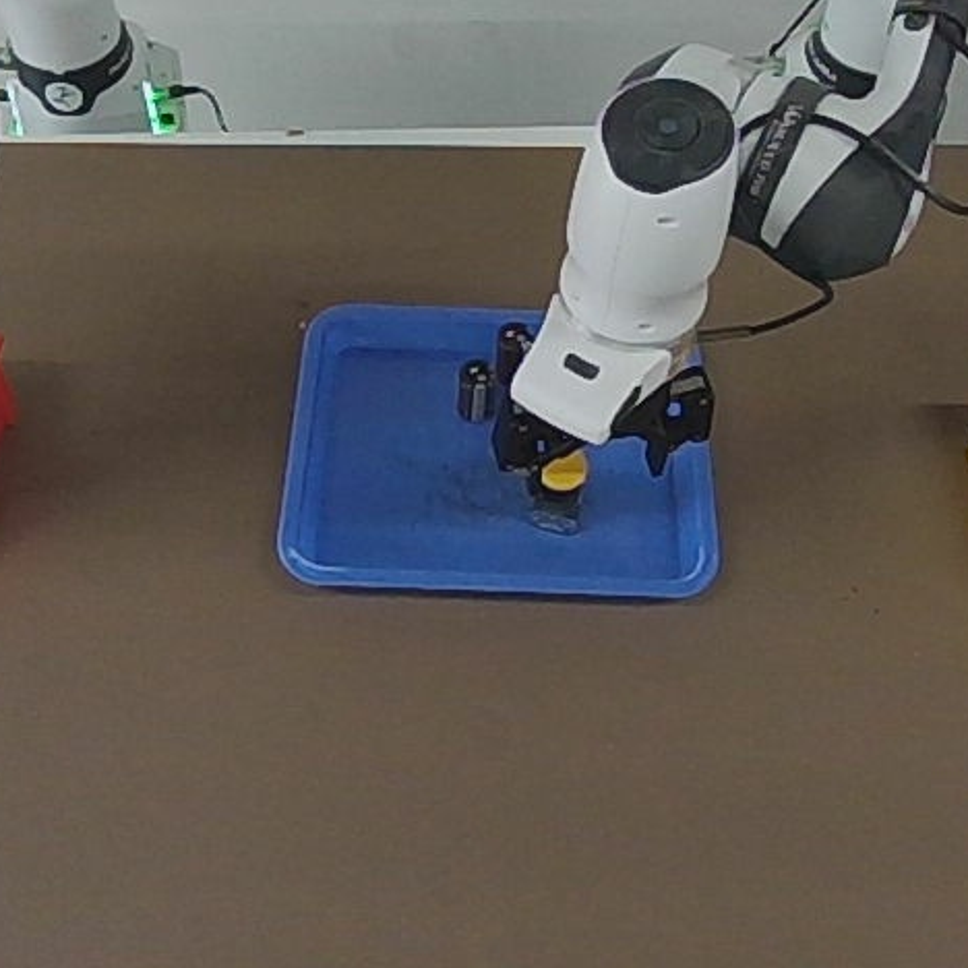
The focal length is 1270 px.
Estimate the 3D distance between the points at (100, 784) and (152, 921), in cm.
10.1
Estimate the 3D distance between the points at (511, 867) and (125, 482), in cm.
42.4
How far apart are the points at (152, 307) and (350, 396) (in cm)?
20.5
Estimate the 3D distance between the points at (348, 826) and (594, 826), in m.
0.17
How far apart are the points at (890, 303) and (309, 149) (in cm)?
56.5
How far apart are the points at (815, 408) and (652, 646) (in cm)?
26.8
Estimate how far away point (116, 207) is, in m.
1.19
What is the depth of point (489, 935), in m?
0.82
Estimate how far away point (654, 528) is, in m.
1.00
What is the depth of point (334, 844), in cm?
85.7
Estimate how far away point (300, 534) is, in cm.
96.8
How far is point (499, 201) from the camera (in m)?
1.20
